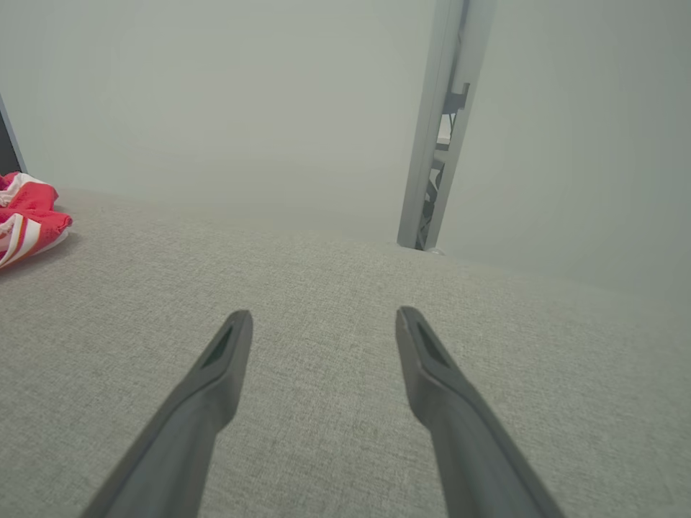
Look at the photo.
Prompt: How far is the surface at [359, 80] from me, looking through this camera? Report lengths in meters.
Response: 0.537

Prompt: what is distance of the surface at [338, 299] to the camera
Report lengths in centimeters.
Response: 24.5

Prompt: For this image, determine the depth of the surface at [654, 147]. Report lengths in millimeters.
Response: 478

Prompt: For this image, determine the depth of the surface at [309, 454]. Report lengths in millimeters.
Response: 145

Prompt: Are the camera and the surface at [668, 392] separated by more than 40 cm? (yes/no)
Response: no

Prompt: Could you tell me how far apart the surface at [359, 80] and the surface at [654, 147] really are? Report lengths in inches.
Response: 15.9

